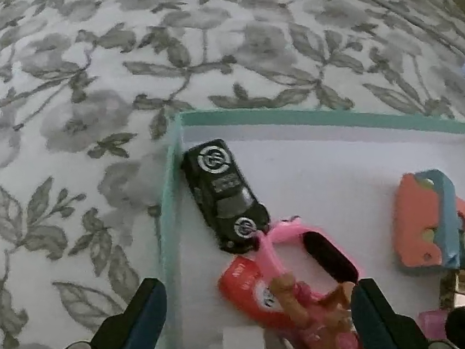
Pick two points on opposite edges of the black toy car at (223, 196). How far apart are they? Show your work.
Actual size ≈ 3.1 cm
Endpoints: (200, 210), (247, 184)
Size in the image = √((247 - 200)² + (210 - 184)²) = 54 px
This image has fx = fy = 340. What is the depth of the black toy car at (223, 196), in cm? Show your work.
Depth = focal length · actual size / size in the image = 340 · 3.1 / 54 = 19.5 cm
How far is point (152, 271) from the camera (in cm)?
18.8
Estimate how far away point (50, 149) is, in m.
0.216
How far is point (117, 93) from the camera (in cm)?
24.2
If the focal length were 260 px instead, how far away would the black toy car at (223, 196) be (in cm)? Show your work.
Depth = focal length · actual size / size in the image = 260 · 3.1 / 54 = 14.9 cm
